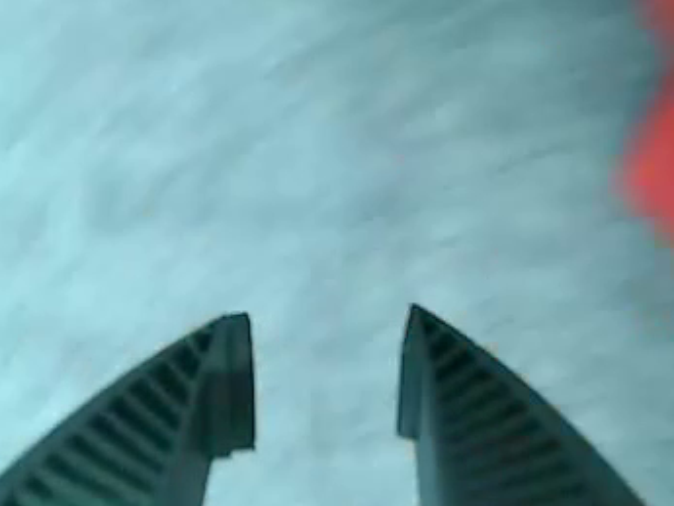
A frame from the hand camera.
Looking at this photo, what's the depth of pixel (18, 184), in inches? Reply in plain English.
Pixel (18, 184) has a depth from the camera of 9.0 in.

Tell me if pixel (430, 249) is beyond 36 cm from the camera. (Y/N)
N

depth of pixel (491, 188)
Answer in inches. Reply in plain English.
From the lens, pixel (491, 188) is about 8.8 in away.

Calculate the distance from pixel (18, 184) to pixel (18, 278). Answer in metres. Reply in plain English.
The direct distance between pixel (18, 184) and pixel (18, 278) works out to 0.026 m.

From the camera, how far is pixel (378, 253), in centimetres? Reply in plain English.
In this image, the depth of pixel (378, 253) is roughly 22.9 cm.

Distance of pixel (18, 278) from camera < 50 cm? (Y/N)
Y

